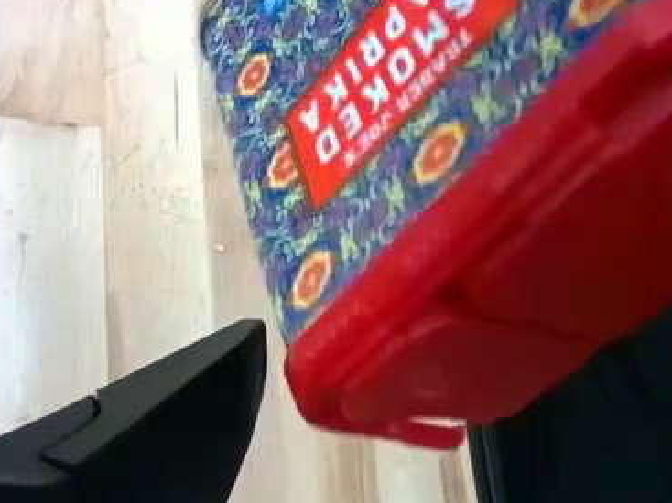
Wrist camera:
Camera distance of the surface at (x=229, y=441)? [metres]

0.095

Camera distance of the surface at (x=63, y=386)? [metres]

0.266

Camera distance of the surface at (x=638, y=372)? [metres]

0.632

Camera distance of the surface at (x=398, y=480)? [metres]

0.317

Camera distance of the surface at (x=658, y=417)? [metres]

0.632

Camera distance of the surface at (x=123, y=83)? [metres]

0.310

